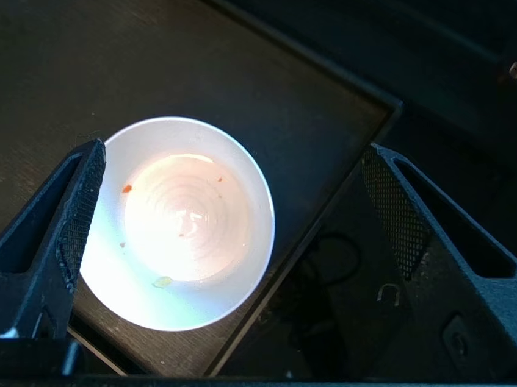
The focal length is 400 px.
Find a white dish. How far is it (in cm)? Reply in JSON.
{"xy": [177, 252], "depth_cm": 26.4}
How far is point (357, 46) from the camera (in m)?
0.263
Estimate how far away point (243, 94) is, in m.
0.269
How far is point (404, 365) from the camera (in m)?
0.238
